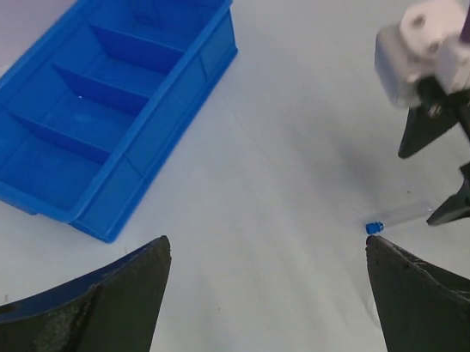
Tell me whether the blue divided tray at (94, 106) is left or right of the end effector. left
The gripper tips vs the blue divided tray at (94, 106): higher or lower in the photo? lower
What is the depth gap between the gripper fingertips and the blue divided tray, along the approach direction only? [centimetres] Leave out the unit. 32.8
